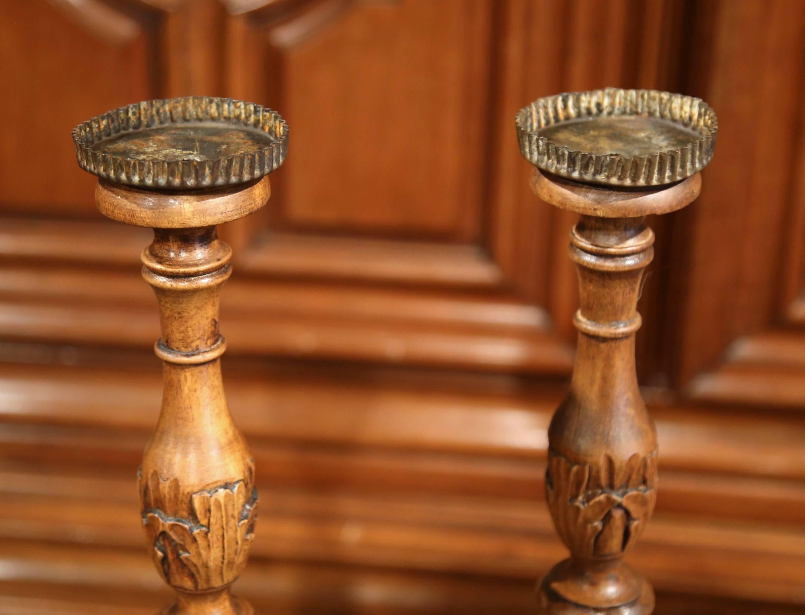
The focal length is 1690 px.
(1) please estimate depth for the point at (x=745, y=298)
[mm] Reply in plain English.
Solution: 1181 millimetres, roughly.
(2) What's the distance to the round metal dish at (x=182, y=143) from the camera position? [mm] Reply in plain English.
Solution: Depth: 904 millimetres.
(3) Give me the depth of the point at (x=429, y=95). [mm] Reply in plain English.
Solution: Approximately 1165 millimetres.
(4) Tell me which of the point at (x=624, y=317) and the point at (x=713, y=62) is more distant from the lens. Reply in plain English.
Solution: That would be the point at (x=713, y=62).
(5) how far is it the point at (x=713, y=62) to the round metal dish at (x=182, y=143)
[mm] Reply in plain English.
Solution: About 388 millimetres, straight-line.
